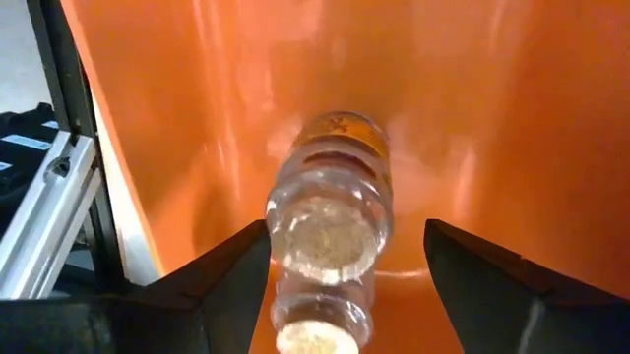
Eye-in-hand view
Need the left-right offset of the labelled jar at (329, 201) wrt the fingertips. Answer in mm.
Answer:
left 8
